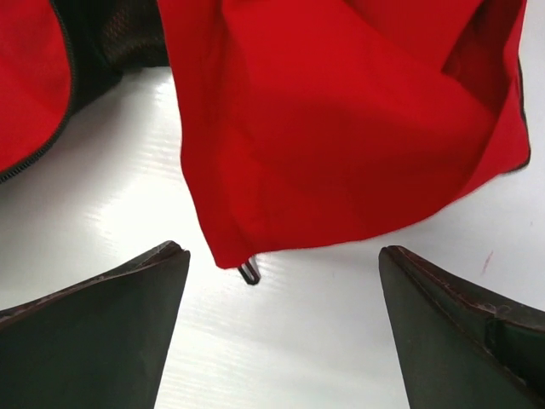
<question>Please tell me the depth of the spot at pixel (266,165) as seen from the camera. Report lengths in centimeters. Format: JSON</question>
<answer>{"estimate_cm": 18.3}</answer>
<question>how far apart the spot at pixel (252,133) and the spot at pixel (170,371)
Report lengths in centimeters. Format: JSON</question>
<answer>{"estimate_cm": 18.0}</answer>
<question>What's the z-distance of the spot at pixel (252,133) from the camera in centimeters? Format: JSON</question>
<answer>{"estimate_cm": 17.3}</answer>
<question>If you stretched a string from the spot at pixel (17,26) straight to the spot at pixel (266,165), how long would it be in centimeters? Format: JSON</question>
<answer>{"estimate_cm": 14.1}</answer>
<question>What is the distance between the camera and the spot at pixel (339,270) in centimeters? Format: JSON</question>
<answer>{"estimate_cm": 23.4}</answer>
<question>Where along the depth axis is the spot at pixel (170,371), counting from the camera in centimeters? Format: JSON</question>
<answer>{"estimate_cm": 25.5}</answer>
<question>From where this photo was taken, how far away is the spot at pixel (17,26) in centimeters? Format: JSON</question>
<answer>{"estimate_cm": 18.5}</answer>
